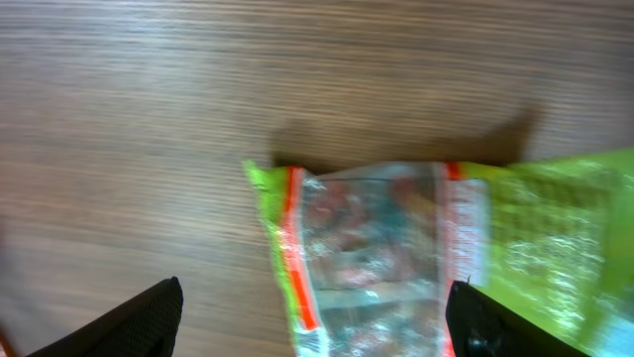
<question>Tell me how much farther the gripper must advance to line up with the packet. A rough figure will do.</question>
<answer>Around 46 millimeters to go.</answer>
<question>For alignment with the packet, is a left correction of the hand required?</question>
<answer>no</answer>
